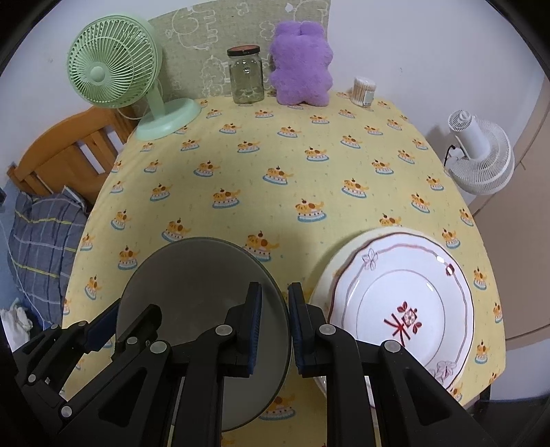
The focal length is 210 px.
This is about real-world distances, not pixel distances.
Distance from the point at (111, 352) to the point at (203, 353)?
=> Approx. 24 cm.
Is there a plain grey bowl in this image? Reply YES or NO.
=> YES.
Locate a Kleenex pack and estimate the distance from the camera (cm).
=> There isn't a Kleenex pack in this view.
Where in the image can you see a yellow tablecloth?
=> (292, 144)
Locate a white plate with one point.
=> (406, 303)
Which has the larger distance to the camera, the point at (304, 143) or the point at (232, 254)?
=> The point at (304, 143).
